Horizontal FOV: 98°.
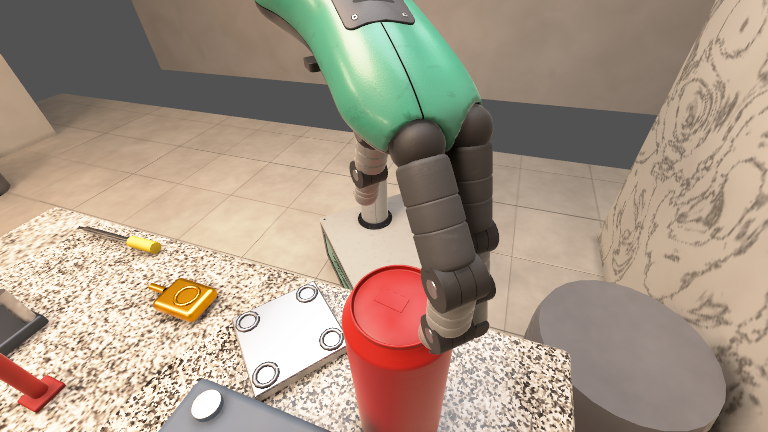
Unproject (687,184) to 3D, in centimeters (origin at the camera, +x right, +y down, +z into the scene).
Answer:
(97.5, -10.1, 107.7)

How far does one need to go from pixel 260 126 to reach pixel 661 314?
3078 mm

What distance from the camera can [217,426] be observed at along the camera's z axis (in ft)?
1.048

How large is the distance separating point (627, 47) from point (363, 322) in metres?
3.554

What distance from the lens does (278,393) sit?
0.417 meters

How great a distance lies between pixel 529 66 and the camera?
10.158 ft

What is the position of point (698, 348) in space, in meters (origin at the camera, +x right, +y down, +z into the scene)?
(0.735, 0.309, 0.783)

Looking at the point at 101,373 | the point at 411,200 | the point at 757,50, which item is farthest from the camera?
the point at 757,50

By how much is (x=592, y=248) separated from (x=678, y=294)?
779mm

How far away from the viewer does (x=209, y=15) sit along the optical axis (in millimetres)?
3905

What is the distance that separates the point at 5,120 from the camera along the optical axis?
2752mm

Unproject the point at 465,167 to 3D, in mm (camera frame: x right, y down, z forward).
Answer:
(37, -22, 152)

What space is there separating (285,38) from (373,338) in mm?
4229

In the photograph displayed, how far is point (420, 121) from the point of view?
136mm

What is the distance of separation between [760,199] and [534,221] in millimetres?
1161

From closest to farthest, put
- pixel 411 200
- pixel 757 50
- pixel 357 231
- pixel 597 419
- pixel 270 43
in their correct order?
1. pixel 411 200
2. pixel 597 419
3. pixel 757 50
4. pixel 357 231
5. pixel 270 43

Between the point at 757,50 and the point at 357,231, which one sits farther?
the point at 357,231

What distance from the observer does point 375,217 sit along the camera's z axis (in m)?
1.455

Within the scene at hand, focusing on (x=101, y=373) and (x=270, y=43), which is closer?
(x=101, y=373)

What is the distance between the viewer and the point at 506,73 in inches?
125.90

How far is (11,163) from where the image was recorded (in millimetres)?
2687

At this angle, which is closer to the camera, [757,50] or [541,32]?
[757,50]

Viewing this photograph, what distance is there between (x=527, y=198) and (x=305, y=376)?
1.975 metres
